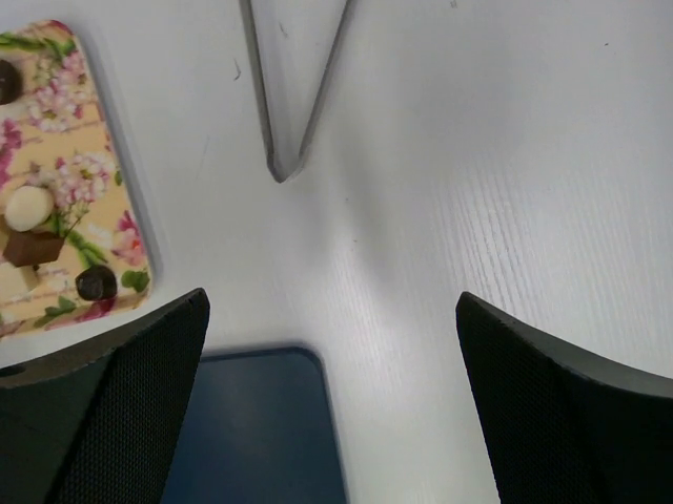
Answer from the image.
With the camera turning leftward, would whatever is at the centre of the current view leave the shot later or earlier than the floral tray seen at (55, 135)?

earlier

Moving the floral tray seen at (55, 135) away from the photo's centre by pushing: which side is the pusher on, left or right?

right

